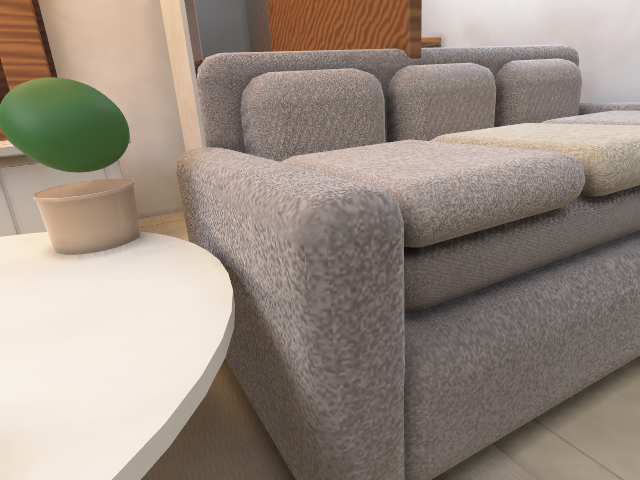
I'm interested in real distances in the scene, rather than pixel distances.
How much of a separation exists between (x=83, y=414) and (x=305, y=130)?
94.8 centimetres

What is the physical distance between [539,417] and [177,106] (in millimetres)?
2813

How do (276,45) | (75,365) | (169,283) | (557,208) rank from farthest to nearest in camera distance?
(276,45), (557,208), (169,283), (75,365)

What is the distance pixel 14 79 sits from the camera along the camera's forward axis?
2387mm

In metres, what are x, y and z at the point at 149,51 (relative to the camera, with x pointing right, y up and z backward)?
(-1.120, 1.238, -2.786)

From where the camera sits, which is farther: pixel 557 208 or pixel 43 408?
pixel 557 208

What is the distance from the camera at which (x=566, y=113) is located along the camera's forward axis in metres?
1.777

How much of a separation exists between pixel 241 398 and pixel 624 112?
5.541 ft

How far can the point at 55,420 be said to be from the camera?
46.3cm

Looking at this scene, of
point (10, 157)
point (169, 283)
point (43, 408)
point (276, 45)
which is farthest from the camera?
point (276, 45)

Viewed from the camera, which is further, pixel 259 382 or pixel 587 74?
pixel 587 74

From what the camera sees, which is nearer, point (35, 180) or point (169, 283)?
point (169, 283)

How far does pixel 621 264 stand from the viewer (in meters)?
0.980

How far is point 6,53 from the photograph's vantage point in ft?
7.684

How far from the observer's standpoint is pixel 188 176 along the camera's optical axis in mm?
1115

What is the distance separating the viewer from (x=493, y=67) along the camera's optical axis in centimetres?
163.9

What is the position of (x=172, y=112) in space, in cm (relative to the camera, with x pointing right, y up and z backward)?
(-102.4, 88.5, -294.5)

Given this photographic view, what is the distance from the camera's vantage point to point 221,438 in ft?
3.179

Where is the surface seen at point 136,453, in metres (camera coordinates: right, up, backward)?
(-0.178, -0.207, -0.411)

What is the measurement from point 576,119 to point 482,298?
101.0cm

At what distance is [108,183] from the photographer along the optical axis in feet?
3.582

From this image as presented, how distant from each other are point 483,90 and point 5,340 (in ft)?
5.069

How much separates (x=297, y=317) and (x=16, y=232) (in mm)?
2065
